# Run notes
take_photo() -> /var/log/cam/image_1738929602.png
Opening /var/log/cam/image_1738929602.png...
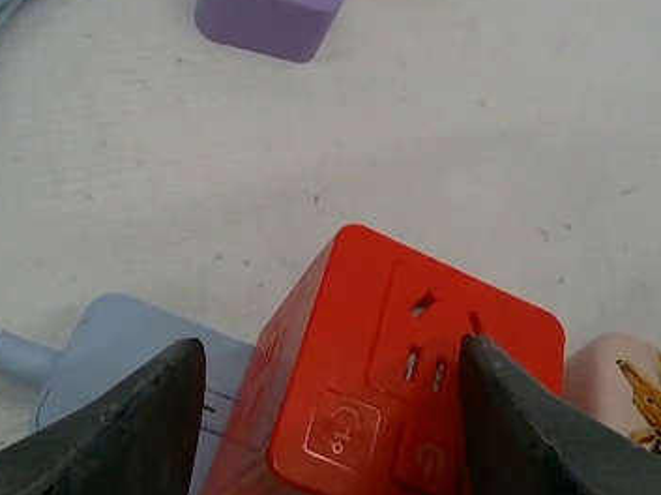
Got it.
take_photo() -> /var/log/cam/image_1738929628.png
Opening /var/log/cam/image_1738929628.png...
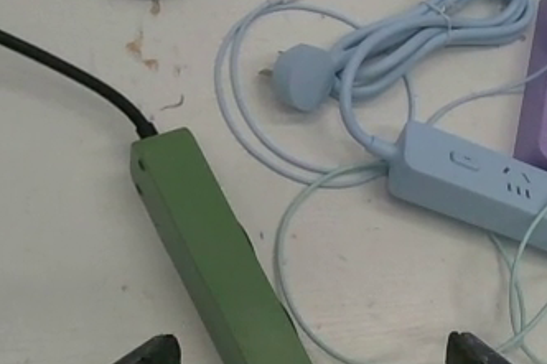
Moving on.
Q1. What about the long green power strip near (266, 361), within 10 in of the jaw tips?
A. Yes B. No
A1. A. Yes

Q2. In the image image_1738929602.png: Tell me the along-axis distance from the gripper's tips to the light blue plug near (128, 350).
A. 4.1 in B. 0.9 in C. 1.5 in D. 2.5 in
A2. B. 0.9 in

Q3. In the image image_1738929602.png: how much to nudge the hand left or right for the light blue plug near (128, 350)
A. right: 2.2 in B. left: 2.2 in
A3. B. left: 2.2 in

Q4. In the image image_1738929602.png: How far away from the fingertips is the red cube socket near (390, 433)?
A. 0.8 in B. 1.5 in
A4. A. 0.8 in

